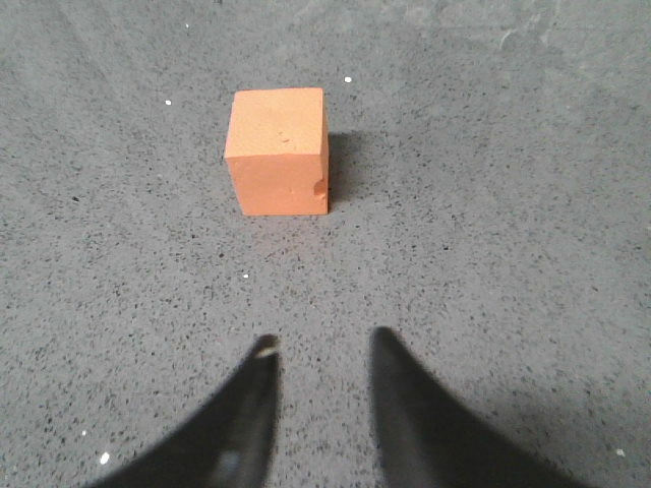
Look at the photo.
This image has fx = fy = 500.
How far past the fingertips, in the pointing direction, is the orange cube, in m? 0.208m
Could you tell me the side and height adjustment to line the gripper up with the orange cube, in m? 0.032m left, 0.015m up
